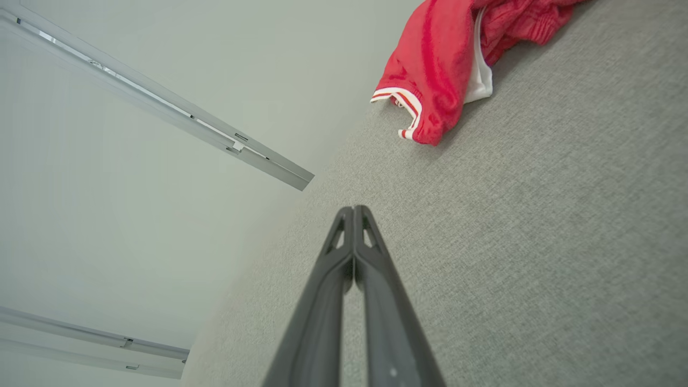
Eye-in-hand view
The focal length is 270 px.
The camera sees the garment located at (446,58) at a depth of 0.20 m.
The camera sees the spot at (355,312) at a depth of 0.22 m.
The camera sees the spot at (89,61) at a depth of 0.58 m.
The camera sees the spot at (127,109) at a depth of 0.65 m.
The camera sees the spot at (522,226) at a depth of 0.15 m.
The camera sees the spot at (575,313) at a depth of 0.12 m.
